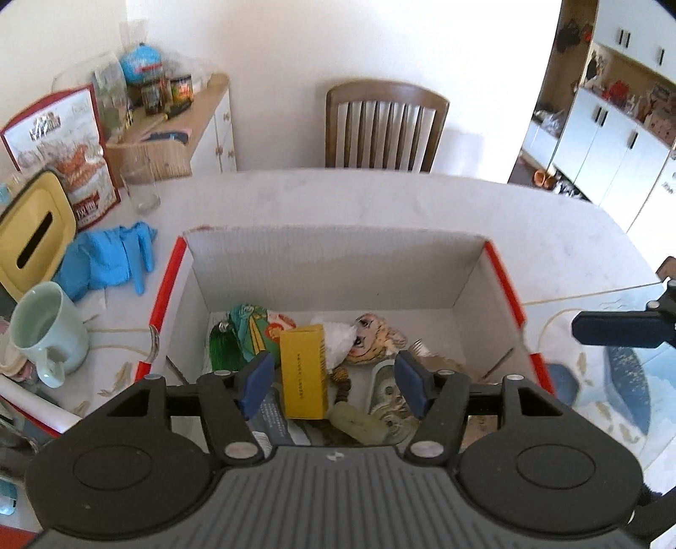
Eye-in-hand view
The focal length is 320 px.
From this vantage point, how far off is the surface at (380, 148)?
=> 111.6 cm
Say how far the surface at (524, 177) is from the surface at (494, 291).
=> 268.3 cm
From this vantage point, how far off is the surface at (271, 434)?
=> 21.5 cm
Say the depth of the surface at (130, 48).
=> 63.7 cm
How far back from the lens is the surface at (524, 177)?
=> 228.3 cm
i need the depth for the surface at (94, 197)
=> 38.7 cm
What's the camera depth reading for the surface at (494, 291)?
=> 25.5 cm
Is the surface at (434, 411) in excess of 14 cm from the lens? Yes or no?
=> No
